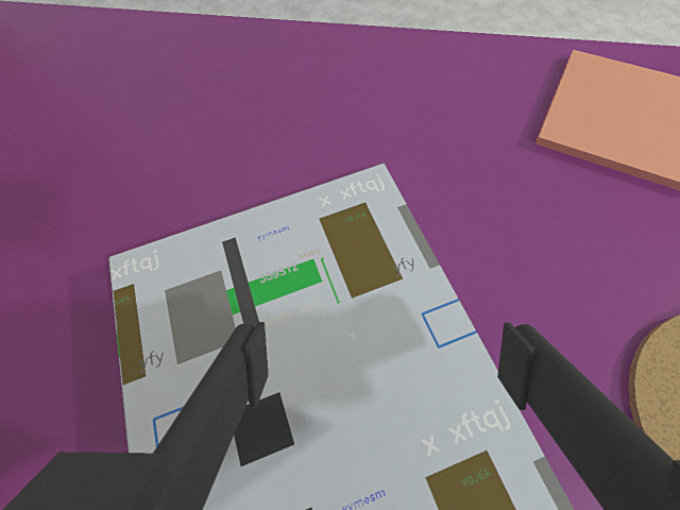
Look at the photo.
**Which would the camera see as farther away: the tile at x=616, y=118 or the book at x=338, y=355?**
tile

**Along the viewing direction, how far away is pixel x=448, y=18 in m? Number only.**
1.362

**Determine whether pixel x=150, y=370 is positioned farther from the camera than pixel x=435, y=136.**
no

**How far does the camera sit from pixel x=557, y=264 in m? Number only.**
0.177

